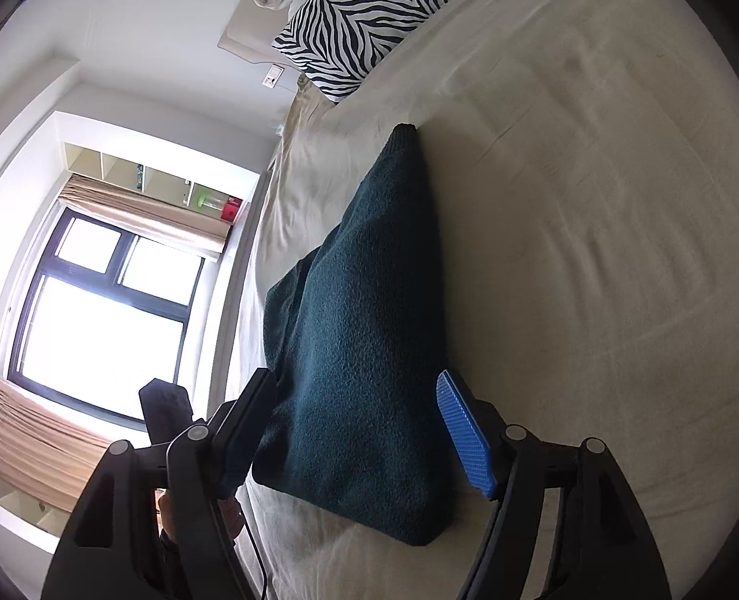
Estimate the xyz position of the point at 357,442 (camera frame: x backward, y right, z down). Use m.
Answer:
(-0.174, -0.007, 0.091)

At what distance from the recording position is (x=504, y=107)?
18.1 centimetres

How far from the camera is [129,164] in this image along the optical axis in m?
1.76

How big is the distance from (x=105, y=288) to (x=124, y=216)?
2.133ft

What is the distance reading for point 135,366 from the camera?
1797 millimetres

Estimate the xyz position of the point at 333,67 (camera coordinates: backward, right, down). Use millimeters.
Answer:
(-500, -72, -509)

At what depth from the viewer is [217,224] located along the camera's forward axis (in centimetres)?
234.5

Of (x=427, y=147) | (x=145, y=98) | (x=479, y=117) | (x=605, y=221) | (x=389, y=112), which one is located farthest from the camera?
(x=145, y=98)

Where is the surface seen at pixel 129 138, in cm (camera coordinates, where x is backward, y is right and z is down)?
(-139.9, -175.4, -120.0)

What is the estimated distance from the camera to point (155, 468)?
5.6cm

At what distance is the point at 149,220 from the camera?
6.519ft

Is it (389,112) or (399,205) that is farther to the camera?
(389,112)

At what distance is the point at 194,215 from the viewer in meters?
2.22

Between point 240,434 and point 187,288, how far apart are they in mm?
2737

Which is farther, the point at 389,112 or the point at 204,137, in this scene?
the point at 204,137

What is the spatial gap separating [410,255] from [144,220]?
8.920 feet

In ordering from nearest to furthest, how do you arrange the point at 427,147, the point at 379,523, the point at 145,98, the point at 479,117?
1. the point at 379,523
2. the point at 479,117
3. the point at 427,147
4. the point at 145,98

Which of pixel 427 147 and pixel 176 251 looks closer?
pixel 427 147

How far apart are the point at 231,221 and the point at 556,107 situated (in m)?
2.71

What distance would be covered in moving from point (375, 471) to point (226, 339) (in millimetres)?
1486

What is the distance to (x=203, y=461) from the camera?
62 mm

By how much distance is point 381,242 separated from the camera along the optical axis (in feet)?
0.66

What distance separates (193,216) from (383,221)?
2627 millimetres
